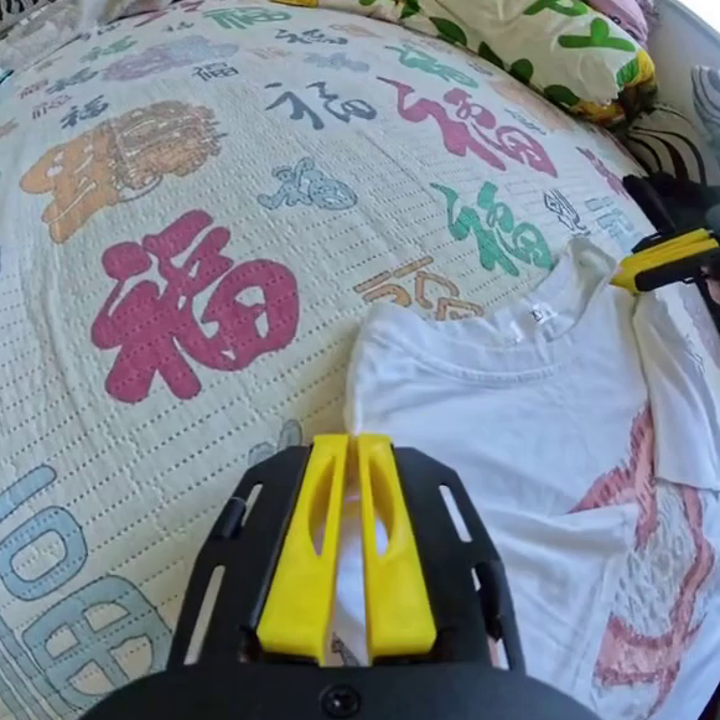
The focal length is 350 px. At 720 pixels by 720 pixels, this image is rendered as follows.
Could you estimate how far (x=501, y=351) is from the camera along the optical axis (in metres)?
0.225

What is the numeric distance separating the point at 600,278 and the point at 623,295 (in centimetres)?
5.7

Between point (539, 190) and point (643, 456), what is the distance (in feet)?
0.941

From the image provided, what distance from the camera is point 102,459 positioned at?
14.3 centimetres

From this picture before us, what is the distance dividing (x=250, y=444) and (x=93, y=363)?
0.341 ft

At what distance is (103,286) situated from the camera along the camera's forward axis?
7.14 inches

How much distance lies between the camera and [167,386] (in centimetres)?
16.7

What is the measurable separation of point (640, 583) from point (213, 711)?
313mm

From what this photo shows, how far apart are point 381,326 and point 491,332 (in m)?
0.084

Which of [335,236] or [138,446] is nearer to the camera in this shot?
[138,446]

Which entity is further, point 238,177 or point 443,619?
point 238,177

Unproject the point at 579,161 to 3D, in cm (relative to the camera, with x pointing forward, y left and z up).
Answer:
(44.4, -33.6, 32.5)

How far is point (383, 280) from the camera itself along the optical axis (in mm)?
226

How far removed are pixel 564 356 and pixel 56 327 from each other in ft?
1.134

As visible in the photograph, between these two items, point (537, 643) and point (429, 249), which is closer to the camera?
point (537, 643)

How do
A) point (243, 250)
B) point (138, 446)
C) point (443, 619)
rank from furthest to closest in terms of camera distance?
1. point (243, 250)
2. point (138, 446)
3. point (443, 619)

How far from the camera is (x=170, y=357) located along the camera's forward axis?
0.174 meters

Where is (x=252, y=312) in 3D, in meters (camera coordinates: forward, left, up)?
(0.196, 0.062, 0.028)

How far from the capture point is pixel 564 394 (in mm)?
226

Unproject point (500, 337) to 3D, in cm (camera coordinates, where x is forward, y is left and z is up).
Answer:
(23.0, -9.6, 1.8)

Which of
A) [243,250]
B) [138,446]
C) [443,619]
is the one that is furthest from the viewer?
[243,250]

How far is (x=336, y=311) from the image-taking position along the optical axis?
0.209 meters

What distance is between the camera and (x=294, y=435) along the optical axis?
17.3 centimetres
